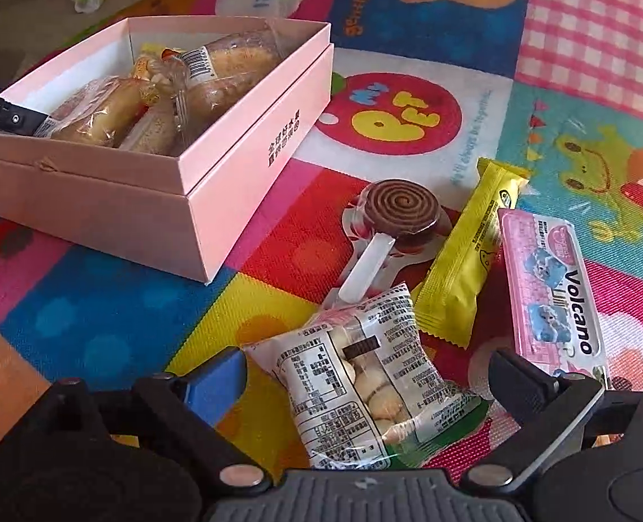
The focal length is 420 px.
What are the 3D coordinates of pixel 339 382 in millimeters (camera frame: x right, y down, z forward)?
(5, 39, 131)

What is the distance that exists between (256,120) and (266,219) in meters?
0.055

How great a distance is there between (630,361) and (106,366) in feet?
0.810

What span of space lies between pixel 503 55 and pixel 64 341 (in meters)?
0.403

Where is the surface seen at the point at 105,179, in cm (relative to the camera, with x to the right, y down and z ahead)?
(-9.4, -3.4, 16.3)

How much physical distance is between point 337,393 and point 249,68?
0.215 meters

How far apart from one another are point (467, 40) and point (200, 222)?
0.318m

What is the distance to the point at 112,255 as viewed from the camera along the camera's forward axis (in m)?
0.205

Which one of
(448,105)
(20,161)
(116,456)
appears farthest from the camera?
(448,105)

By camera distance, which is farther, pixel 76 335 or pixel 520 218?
pixel 520 218

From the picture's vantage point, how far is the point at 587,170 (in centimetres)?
26.3

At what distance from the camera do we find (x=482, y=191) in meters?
0.216

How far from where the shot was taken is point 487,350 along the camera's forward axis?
173mm

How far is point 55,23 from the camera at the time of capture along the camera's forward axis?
0.895m

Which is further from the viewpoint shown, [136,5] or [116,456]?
[136,5]

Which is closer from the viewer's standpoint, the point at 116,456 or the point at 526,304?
the point at 116,456

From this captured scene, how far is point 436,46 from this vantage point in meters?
0.354

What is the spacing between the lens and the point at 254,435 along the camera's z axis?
0.148 m

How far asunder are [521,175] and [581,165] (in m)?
0.079

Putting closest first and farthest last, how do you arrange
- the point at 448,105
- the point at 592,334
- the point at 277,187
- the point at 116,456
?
the point at 116,456 → the point at 592,334 → the point at 277,187 → the point at 448,105

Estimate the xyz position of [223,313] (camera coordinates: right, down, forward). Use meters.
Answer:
(-0.045, 0.024, 0.186)

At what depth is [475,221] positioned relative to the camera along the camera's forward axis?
196 mm

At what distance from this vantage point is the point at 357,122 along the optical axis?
0.992 feet
